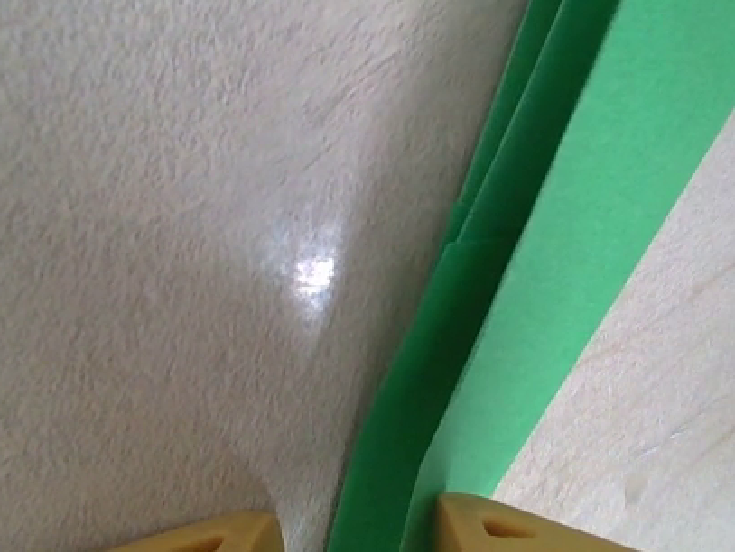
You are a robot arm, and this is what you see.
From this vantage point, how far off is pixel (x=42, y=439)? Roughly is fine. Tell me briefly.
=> Approximately 7 centimeters.
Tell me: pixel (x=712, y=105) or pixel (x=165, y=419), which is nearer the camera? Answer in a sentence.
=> I'd say pixel (x=165, y=419).
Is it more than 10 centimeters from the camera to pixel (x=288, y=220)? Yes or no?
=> no
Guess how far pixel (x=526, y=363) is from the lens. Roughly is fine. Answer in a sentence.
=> The camera is 10 centimeters from pixel (x=526, y=363).
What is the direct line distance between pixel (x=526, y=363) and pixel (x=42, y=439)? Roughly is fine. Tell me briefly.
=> approx 6 centimeters
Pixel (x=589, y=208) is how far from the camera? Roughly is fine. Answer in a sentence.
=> It's roughly 10 centimeters from the lens.
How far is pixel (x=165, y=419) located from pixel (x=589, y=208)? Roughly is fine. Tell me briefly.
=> ~6 centimeters
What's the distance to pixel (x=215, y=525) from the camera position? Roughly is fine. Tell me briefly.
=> Maybe 8 centimeters.
